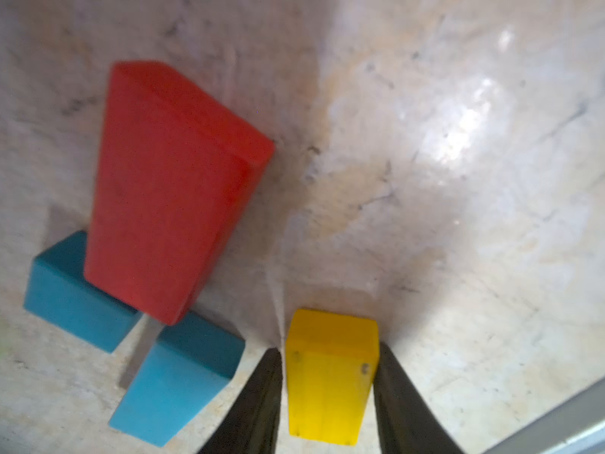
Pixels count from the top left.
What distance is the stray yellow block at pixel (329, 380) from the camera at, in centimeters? It's about 8.3 centimeters away.
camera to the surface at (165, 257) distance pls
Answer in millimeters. Its depth is about 68 millimeters.
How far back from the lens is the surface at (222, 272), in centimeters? Roughly 8.7 centimeters from the viewpoint.
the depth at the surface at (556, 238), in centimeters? Somewhere near 6.0 centimeters.
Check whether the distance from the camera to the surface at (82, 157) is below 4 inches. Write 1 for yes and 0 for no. 1
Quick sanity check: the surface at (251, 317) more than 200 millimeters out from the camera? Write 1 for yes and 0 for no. 0
